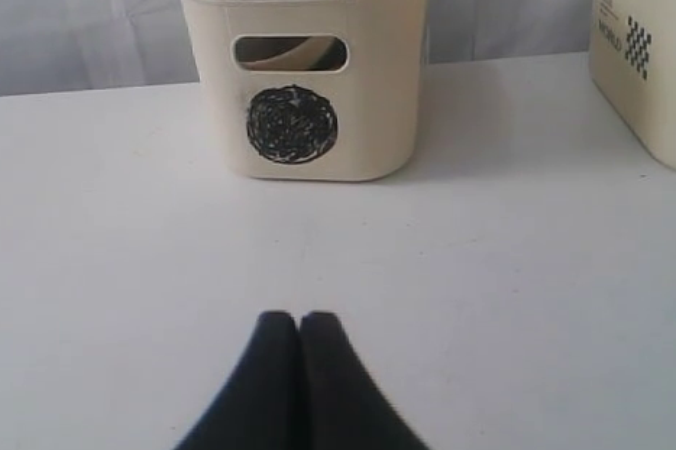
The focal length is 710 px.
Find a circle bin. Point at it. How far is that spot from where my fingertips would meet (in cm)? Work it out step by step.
Where the fingertips would meet: at (298, 363), depth ≈ 12.0 cm
Circle bin: at (340, 125), depth ≈ 49.3 cm
Forward = object depth - fingertip depth = 49.3 - 12.0 = 37.3 cm
Right of the fingertips ≈ 3.5 cm
Down from the fingertips ≈ -6.6 cm
Straight-line distance = √(forward² + right² + down²) = √(37.3² + 3.5² + (-6.6)²) = 38.0 cm
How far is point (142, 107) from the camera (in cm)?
68.6
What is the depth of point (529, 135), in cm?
56.7
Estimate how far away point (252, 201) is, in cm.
51.6
